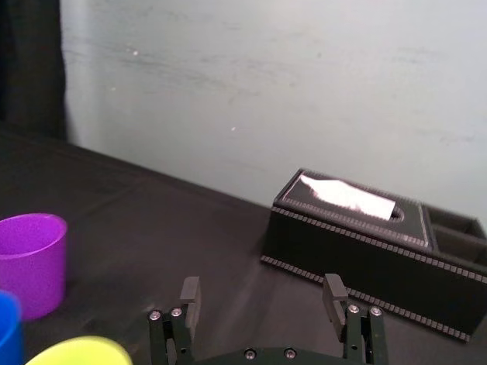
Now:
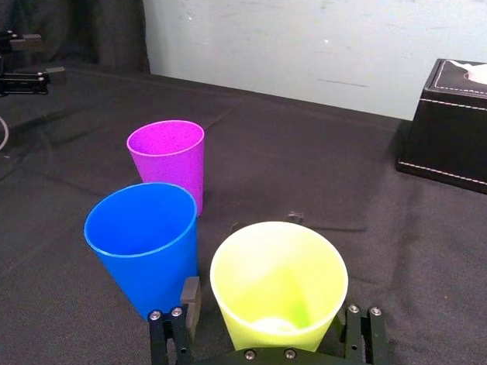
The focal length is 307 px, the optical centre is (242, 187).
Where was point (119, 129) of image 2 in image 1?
[2, 201]
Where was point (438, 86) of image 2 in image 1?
[285, 199]
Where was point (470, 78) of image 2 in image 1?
[313, 193]
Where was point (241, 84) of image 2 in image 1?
[158, 153]
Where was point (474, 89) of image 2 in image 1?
[311, 203]
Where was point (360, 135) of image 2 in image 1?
[240, 225]
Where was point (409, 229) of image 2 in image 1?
[254, 325]
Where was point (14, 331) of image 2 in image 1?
out of view
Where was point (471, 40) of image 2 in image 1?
[342, 146]
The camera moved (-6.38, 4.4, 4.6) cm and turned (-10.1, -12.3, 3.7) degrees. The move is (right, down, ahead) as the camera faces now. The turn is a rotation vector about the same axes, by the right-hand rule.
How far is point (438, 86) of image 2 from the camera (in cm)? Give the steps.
In image 1: (285, 199)
Lens distortion: small
Corrected for the turn = (285, 199) rotated by (10.1, 12.3, -3.7) degrees = (355, 138)
Disparity in x = 355 - 438 = -83 px
Pixels from centre = 355 - 242 = 113 px
Depth = (focal length * move right - pixels from centre * move ahead) / disparity = (307 * (-6.38) - 113 * 4.6) / (-83) = (-1958.66 - 519.8) / (-83) = -2478.46 / (-83) = 29.9 cm
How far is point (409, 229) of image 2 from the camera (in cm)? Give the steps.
In image 1: (254, 325)
Lens distortion: small
Corrected for the turn = (254, 325) rotated by (10.1, 12.3, -3.7) degrees = (326, 264)
Disparity in x = 326 - 409 = -83 px
Pixels from centre = 326 - 242 = 84 px
Depth = (focal length * move right - pixels from centre * move ahead) / disparity = (307 * (-6.38) - 84 * 4.6) / (-83) = (-1958.66 - 386.4) / (-83) = -2345.06 / (-83) = 28.3 cm
